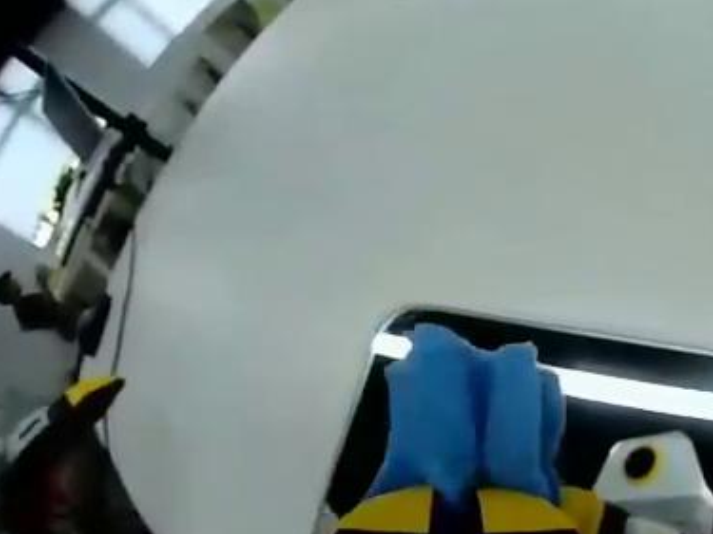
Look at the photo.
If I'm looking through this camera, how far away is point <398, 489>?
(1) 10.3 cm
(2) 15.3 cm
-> 1
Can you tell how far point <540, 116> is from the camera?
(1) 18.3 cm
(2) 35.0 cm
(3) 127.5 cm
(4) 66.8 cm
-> 1
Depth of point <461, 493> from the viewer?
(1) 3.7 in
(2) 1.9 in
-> 1
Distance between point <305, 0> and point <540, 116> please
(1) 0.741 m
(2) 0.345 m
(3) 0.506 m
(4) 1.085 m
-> 1
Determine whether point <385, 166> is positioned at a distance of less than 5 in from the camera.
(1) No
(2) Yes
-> 1
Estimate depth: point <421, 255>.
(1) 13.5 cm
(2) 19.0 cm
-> 2
